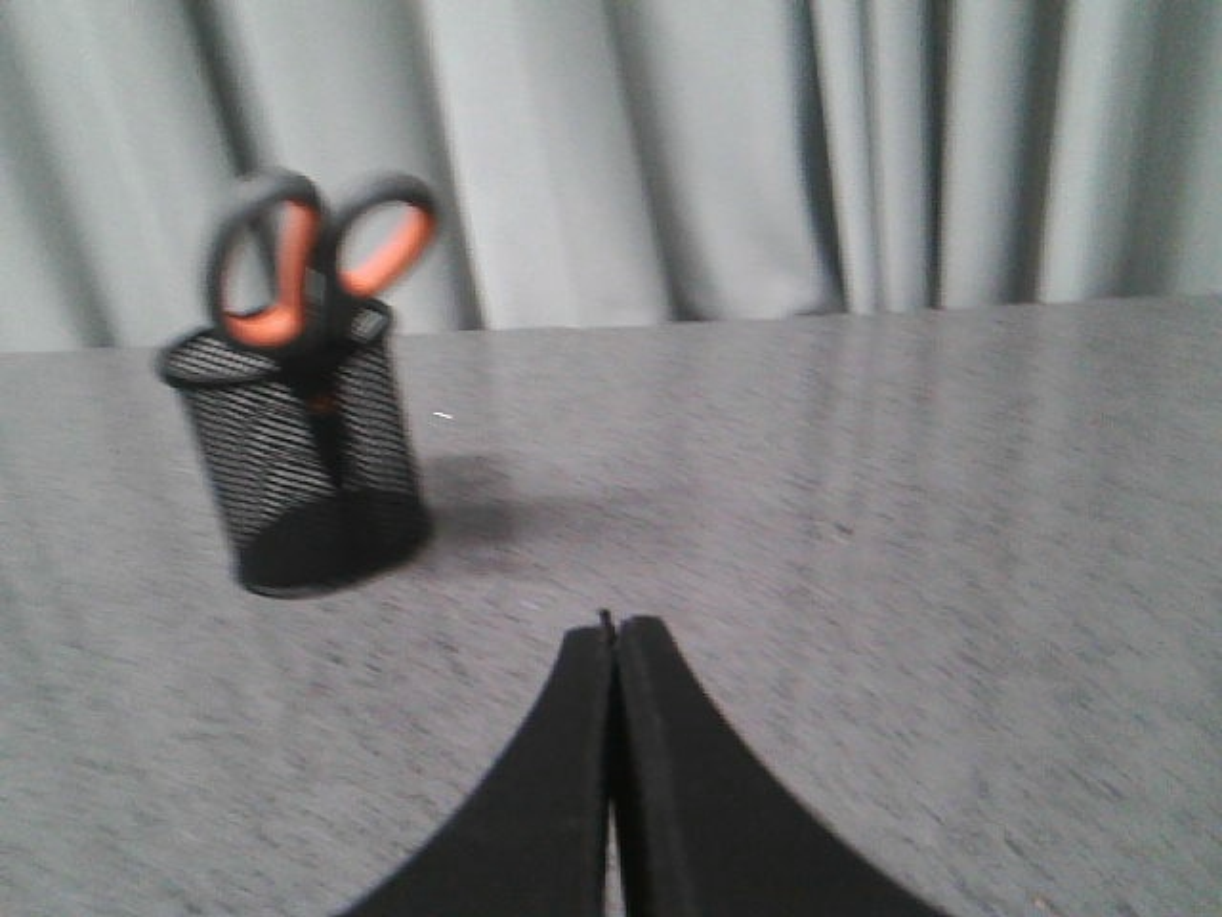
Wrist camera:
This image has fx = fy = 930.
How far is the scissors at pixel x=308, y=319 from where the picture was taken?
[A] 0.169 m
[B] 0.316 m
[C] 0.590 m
B
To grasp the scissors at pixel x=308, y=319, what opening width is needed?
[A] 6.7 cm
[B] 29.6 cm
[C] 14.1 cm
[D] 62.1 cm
A
